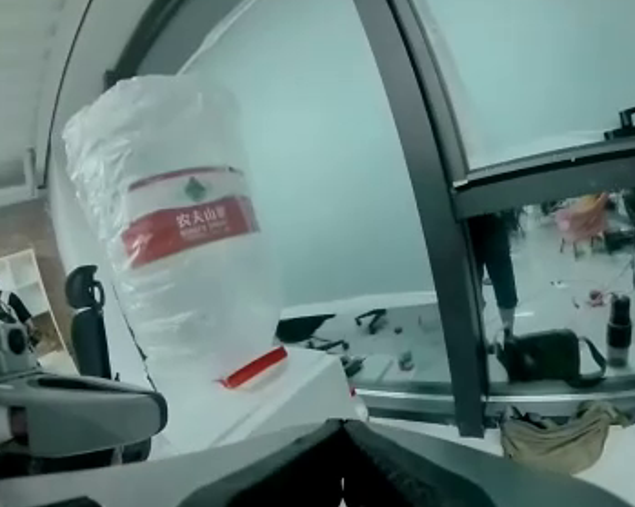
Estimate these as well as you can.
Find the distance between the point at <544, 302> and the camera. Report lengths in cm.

68.7 cm

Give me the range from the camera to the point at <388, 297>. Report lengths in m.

0.784 m

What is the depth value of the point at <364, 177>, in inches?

29.4 in

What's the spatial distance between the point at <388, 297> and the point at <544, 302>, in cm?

51.2 cm

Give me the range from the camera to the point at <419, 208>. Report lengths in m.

0.610 m

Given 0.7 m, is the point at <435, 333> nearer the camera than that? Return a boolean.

False

